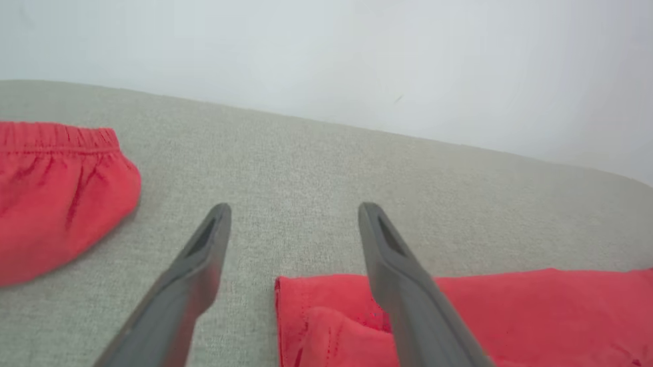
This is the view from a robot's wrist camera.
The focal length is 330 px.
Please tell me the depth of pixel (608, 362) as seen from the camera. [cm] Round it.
The depth is 20 cm.
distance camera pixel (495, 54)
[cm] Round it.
About 57 cm.
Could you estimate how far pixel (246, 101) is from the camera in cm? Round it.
That's 54 cm.
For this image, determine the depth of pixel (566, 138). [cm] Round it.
Around 70 cm.
